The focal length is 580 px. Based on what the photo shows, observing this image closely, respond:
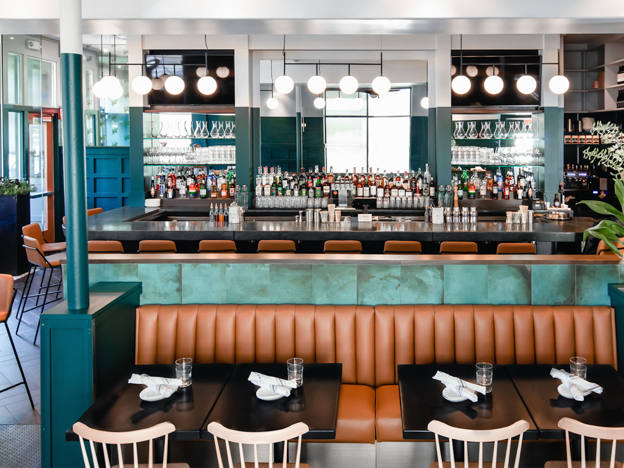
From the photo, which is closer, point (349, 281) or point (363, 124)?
point (349, 281)

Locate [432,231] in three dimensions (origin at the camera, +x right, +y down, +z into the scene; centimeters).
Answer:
(111, -2, 531)

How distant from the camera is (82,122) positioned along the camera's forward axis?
3.23 metres

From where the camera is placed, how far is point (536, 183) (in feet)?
28.5

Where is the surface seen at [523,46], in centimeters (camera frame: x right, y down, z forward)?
(304, -270, 825)

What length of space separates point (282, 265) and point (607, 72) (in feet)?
28.7

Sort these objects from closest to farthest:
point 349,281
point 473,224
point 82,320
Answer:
point 82,320 < point 349,281 < point 473,224

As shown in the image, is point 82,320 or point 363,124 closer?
point 82,320

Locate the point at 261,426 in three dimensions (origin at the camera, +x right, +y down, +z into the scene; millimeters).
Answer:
(-207, 794, 2400)

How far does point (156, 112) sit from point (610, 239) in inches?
269

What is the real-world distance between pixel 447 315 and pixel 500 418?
1.14 meters

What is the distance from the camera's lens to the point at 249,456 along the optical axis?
3284mm

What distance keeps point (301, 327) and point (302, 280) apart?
0.35 m

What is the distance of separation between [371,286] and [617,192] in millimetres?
1590

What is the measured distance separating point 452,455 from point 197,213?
6.27 meters

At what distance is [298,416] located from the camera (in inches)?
98.9

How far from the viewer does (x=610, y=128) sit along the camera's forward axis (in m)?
3.51

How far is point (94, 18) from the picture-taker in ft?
15.9

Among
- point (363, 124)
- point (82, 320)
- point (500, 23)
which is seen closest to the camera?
point (82, 320)

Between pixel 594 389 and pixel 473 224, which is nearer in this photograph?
pixel 594 389

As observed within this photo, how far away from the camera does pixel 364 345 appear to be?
3.55 metres

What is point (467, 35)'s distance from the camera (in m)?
8.32

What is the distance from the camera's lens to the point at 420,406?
257 cm
